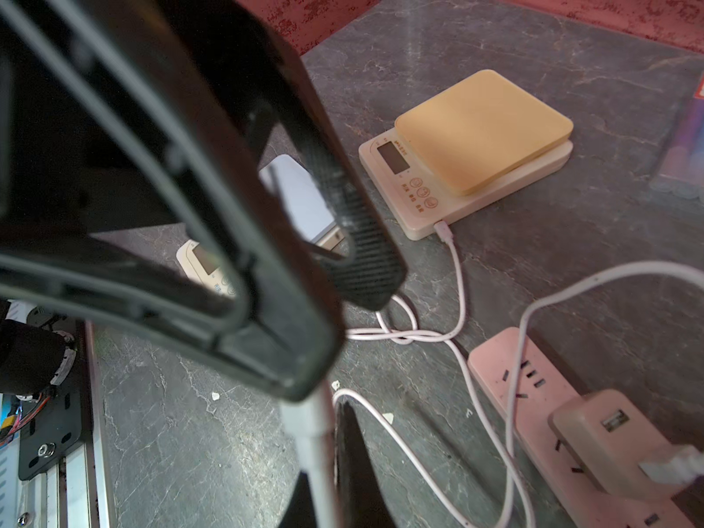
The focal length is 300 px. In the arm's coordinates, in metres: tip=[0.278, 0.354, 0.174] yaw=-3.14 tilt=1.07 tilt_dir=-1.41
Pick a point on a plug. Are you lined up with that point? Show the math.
Plug: pixel (631, 463)
Going straight down, the gripper lands at: (388, 451)
Error right in the picture ≈ 0.118 m
Error up in the picture ≈ -0.007 m
Picture right, in the arm's axes = (cos(yaw), sin(yaw)) = (cos(-3.14), sin(-3.14)) = (-1.000, -0.002)
Picture up, in the arm's axes = (-sin(yaw), cos(yaw)) = (0.002, -1.000)
Move = error right * picture right + error up * picture up = 0.118 * (-1.000, -0.002) + (-0.007) * (0.002, -1.000) = (-0.118, 0.007) m
Target = tip + move = (0.278, 0.354) + (-0.118, 0.007) = (0.160, 0.361) m
Length of the move = sqrt((-0.118)^2 + 0.007^2) = 0.118 m
Lined up (within 0.02 m)? 0.118 >= 0.02, so no
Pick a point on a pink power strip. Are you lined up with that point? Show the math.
Pink power strip: pixel (594, 508)
Going straight down, the gripper lands at: (388, 451)
Error right in the picture ≈ 0.113 m
Error up in the picture ≈ -0.027 m
Picture right, in the arm's axes = (cos(yaw), sin(yaw)) = (cos(-3.14), sin(-3.14)) = (-1.000, -0.002)
Picture up, in the arm's axes = (-sin(yaw), cos(yaw)) = (0.002, -1.000)
Move = error right * picture right + error up * picture up = 0.113 * (-1.000, -0.002) + (-0.027) * (0.002, -1.000) = (-0.113, 0.027) m
Target = tip + move = (0.278, 0.354) + (-0.113, 0.027) = (0.165, 0.381) m
Length of the move = sqrt((-0.113)^2 + 0.027^2) = 0.116 m
Lined up (within 0.02 m)? 0.116 >= 0.02, so no
